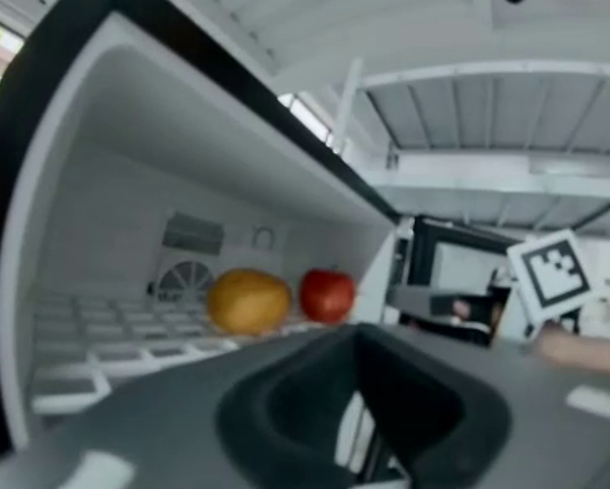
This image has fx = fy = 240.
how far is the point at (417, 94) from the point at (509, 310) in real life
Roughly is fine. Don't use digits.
ninety-six centimetres
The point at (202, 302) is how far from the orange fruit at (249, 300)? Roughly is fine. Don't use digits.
fifteen centimetres
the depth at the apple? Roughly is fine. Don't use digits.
thirty-one centimetres
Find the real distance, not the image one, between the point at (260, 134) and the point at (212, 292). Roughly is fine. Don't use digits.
fifteen centimetres
